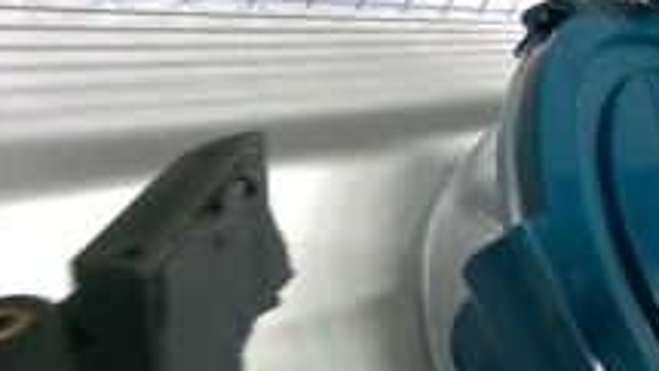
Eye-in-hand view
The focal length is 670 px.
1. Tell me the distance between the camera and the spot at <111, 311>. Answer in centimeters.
6.9 centimetres.
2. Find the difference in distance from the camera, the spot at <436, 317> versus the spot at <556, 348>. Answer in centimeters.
8.4 centimetres.
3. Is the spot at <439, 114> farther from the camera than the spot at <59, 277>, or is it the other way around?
The spot at <439, 114>.
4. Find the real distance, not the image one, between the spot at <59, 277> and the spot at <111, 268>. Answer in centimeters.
9.5 centimetres.
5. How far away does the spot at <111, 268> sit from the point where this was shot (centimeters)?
6.8 centimetres.
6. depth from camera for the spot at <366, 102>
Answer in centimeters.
23.9 centimetres.
